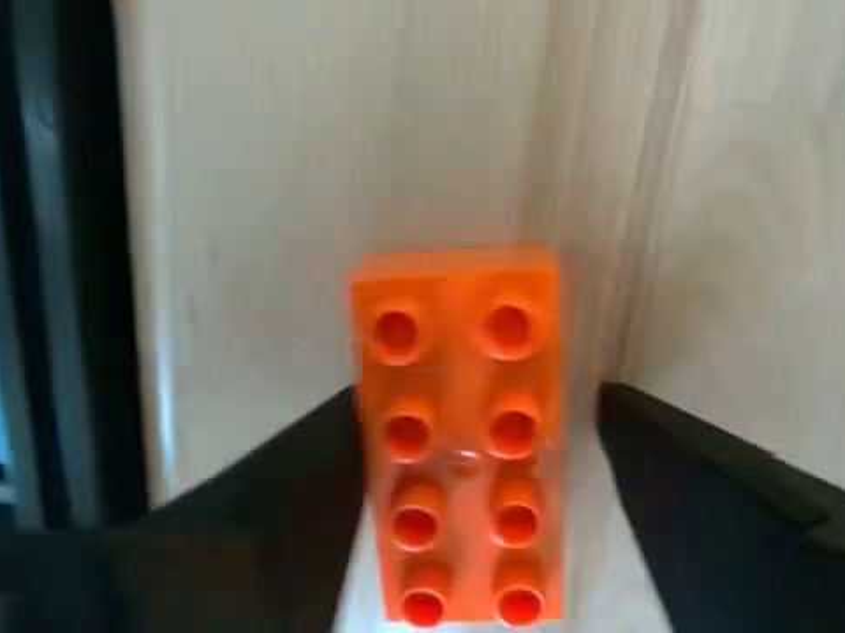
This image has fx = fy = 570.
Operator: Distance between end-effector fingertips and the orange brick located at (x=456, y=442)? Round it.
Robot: That's about 3 cm.
